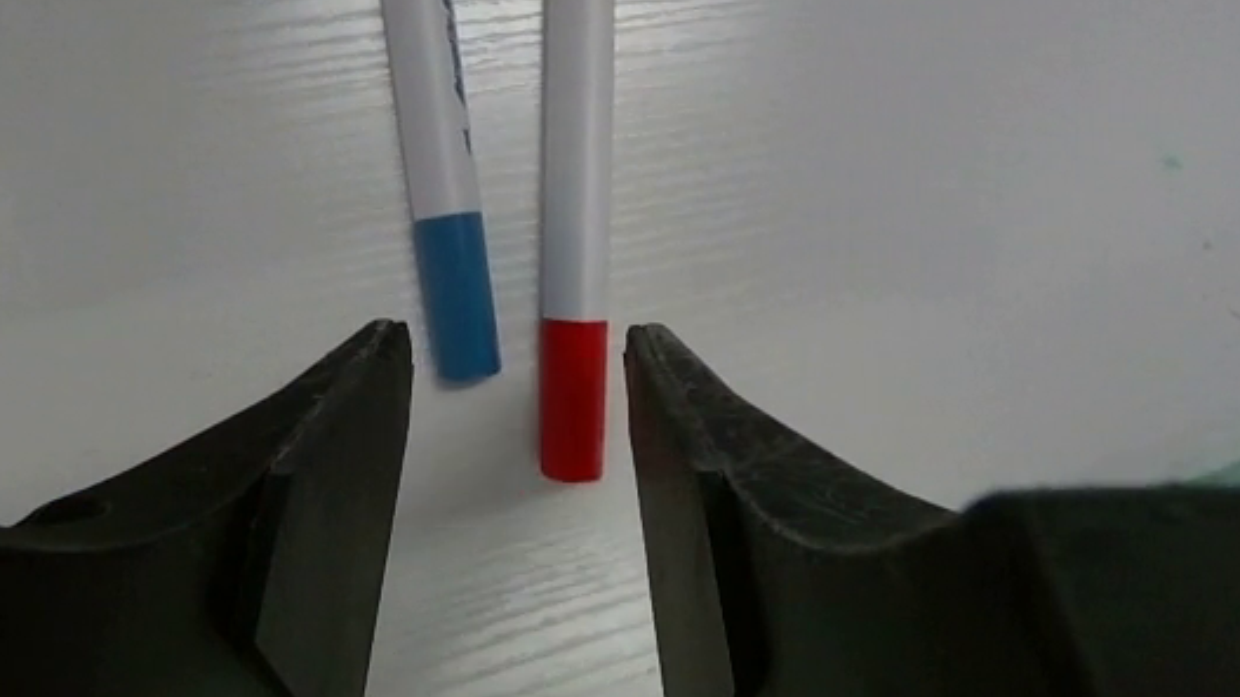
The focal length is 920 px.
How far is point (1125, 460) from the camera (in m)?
0.21
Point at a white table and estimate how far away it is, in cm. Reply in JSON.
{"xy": [1015, 130], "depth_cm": 20.4}
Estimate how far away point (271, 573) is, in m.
0.08
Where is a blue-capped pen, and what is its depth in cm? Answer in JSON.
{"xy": [427, 62], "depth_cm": 17.3}
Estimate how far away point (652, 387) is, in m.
0.11
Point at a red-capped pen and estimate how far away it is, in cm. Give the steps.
Pixel: (577, 130)
Edges: (541, 158), (611, 159)
Span in pixels = sqrt((611 - 541)**2 + (159 - 158)**2) = 70 px
Actual span ~ 1.4 cm
Depth = focal length * actual span / span in pixels = 920 * 1.4 / 70 = 18.4 cm
